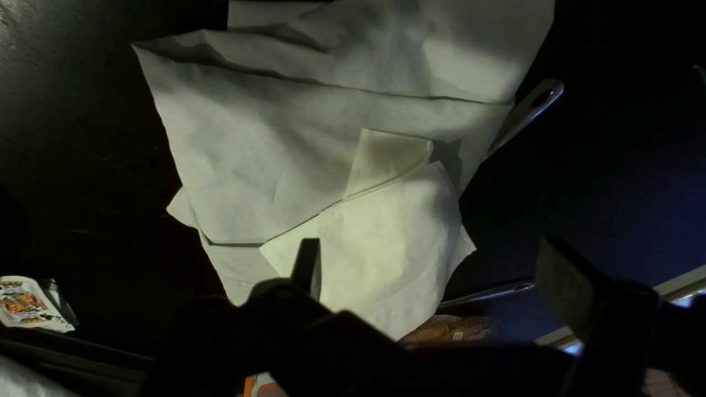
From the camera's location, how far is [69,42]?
255 millimetres

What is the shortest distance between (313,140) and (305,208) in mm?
62

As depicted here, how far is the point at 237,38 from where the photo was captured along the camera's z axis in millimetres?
245

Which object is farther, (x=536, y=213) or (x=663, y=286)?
(x=663, y=286)

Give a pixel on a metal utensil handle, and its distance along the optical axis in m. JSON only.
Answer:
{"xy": [524, 119], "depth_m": 0.295}

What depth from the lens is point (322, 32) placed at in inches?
9.57

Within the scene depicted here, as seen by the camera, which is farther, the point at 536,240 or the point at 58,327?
the point at 58,327

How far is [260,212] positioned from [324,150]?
8.0 cm

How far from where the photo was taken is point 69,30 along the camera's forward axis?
250 mm

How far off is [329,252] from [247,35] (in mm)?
168

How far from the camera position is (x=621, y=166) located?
0.34 m

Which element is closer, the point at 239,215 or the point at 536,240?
the point at 239,215

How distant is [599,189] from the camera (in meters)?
0.35

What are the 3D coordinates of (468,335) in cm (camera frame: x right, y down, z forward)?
(14.1, 16.8, 50.3)

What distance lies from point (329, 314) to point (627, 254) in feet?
1.41

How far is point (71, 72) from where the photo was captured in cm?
26.9

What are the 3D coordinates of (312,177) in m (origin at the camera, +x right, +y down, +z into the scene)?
(-0.032, -0.017, 0.304)

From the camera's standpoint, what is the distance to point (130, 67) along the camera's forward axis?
26.7cm
